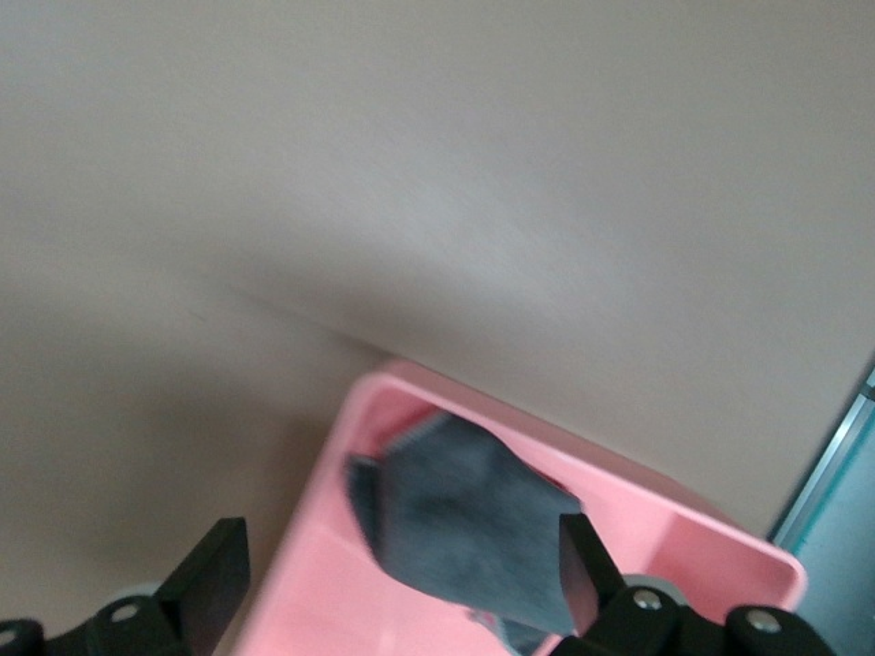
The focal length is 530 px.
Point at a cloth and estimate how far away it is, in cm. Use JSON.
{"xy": [457, 518], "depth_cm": 31.9}
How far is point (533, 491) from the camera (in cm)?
32.6
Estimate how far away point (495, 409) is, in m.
0.33
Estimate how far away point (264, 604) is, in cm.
26.5
